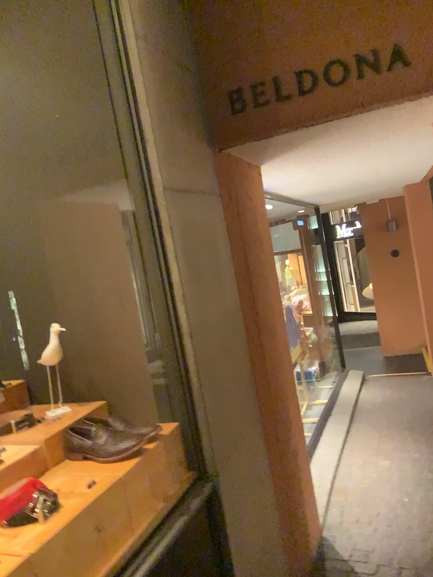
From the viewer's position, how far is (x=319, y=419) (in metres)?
4.82

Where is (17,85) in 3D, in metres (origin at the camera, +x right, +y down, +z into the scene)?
(-0.72, -0.74, 1.78)

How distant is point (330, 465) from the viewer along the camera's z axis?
149 inches

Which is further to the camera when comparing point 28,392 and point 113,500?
point 28,392

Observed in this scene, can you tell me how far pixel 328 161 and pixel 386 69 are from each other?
3.71 ft

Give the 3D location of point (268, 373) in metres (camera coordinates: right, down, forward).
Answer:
(0.25, 0.40, 2.33)

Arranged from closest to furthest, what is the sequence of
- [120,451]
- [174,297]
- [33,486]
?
[33,486], [120,451], [174,297]

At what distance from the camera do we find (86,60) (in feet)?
5.45

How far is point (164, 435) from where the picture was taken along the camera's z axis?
1616 millimetres

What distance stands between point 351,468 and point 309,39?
3.02m

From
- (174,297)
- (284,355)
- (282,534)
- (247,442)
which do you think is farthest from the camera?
(284,355)

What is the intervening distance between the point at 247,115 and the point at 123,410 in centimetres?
127

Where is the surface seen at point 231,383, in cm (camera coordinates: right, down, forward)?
(6, 38, 198)

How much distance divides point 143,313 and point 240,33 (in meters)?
1.21

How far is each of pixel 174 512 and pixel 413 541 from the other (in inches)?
71.1

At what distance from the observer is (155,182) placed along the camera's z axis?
1.63 m

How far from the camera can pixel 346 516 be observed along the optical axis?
9.88ft

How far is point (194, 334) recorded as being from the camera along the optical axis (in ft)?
5.67

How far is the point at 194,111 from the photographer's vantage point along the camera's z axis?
200cm

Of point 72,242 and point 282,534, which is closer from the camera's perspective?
point 72,242

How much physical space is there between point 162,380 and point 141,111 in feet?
2.99

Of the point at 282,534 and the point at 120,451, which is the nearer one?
the point at 120,451

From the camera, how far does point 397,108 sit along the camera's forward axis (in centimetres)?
196
